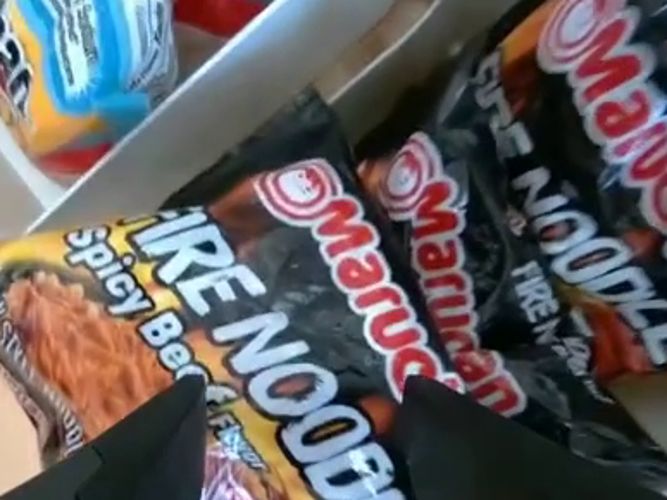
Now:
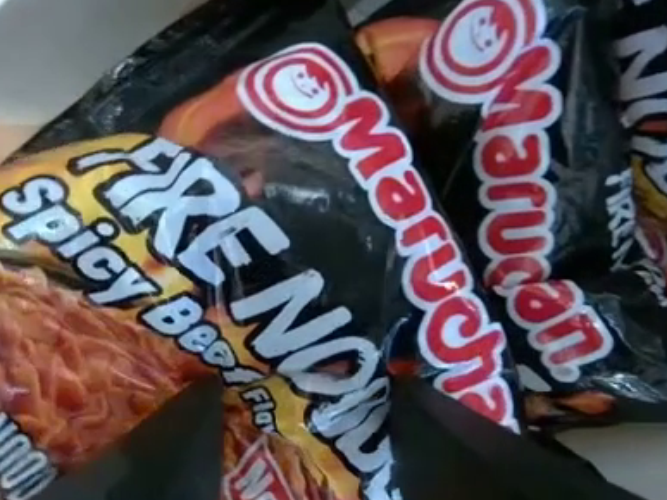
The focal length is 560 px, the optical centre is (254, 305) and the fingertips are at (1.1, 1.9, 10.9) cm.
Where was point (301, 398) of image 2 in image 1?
[269, 419]
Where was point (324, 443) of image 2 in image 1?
[294, 466]
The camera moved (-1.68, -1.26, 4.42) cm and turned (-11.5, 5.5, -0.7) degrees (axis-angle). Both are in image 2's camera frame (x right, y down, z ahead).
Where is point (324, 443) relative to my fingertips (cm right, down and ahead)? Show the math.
Match in image 1: (294, 466)
Lens distortion: small
With the camera's turn undone = (294, 466) rotated by (11.5, -5.5, 0.7) degrees = (238, 349)
Parallax in y = 349 - 443 = -94 px
Pixels from centre = 349 - 305 = 44 px
Depth = (focal length * move down - pixels from centre * move ahead) / parallax = (560 * (-1.26) - 44 * 4.42) / (-94) = (-705.6 - 194.48) / (-94) = -900.08 / (-94) = 9.6 cm
Right of the camera = (x - centre x) * depth / focal length = (324 - 254) * 9.6 / 560 = 1.2 cm
Down from the camera = (y - centre y) * depth / focal length = (443 - 305) * 9.6 / 560 = 2.4 cm
From the fingertips = (right, down, depth) - fingertips = (1.2, 2.4, 9.6) - (1.1, 1.9, 10.9) = (0.1, 0.5, -1.3) cm
Would closing now pinch that exact spot? yes
